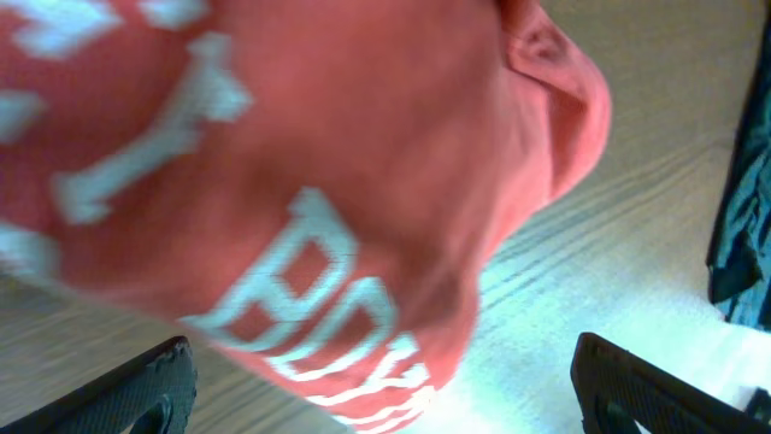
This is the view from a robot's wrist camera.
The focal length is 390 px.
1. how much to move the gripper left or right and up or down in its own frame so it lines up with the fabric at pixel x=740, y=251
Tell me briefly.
It's 13.0 inches right and 4.5 inches down.
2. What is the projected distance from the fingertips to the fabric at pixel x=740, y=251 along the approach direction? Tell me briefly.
9.5 inches along the approach axis.
